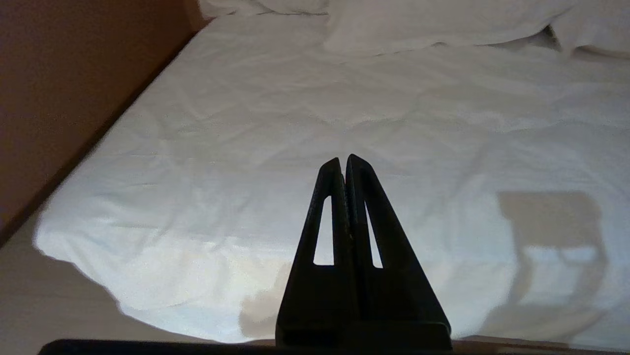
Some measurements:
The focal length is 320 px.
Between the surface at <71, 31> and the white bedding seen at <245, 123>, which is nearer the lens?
The white bedding seen at <245, 123>.
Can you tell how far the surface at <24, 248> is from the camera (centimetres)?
117.0 centimetres.
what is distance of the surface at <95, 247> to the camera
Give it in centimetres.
53.7 centimetres.
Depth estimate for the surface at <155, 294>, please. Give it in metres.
0.570 metres.
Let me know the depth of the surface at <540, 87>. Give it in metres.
0.733 metres.
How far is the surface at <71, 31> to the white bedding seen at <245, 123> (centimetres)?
130.9 centimetres.
